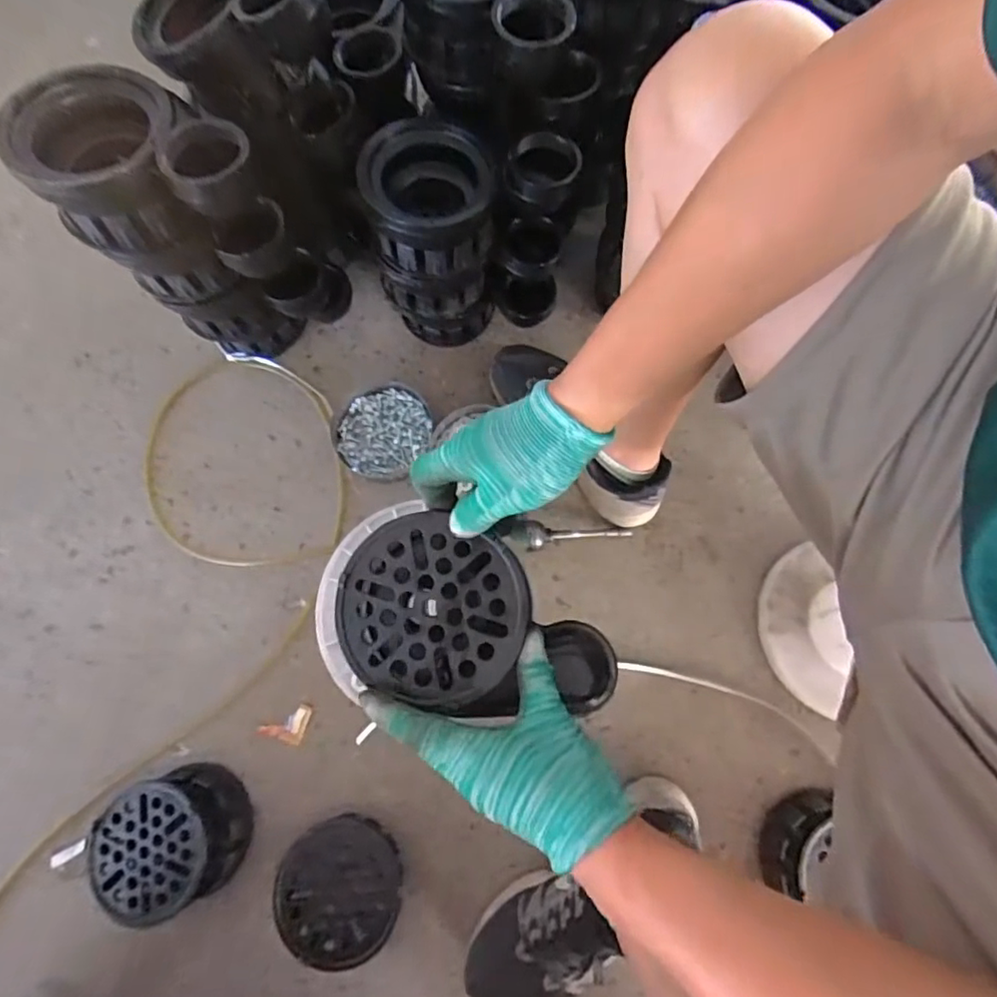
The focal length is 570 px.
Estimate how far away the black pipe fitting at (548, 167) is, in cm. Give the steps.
Edge pixels: (542, 131), (542, 212)
Actual span ~ 8.5 cm
Span in the image = 212 - 131 = 81 px
Depth = focal length * actual span / span in the image = 570 * 8.5 / 81 = 59.8 cm
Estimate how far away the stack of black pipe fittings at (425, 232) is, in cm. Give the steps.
Edge pixels: (406, 118), (464, 344)
Actual span ~ 29.2 cm
Span in the image = sqrt((464 - 406)**2 + (344 - 118)**2) = 233 px
Depth = focal length * actual span / span in the image = 570 * 29.2 / 233 = 71.4 cm
